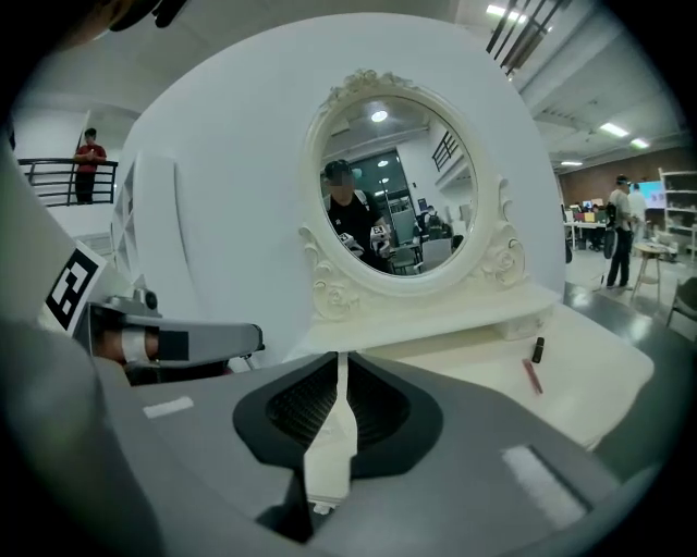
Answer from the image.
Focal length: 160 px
(1) How far does the camera sit from point 308,130? (Unit: inches)
Solution: 15.0
(2) What's the camera depth reading for point 469,156? (Unit: inches)
Solution: 13.1
(3) Give an estimate of the distance between point 308,130 and point 301,381. (Unit: inches)
Solution: 22.6
(4) Which has the lower depth value, point 393,272 or point 301,381?
Solution: point 301,381
